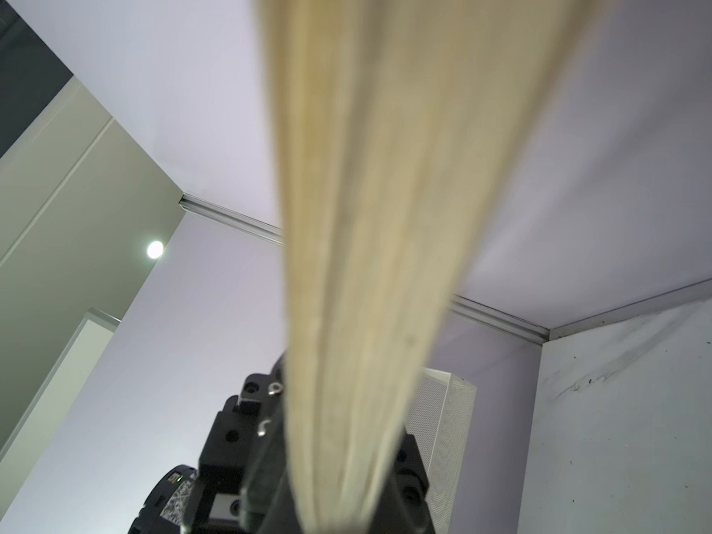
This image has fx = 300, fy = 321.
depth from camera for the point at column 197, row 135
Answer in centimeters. 50.4 cm
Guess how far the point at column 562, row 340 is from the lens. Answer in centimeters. 58.6 cm
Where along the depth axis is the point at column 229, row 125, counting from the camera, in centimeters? 44.5 cm
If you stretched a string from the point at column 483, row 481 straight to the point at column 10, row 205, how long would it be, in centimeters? 194.2 cm
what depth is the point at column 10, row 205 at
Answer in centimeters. 118.6 cm
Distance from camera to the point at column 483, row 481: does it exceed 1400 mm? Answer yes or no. no
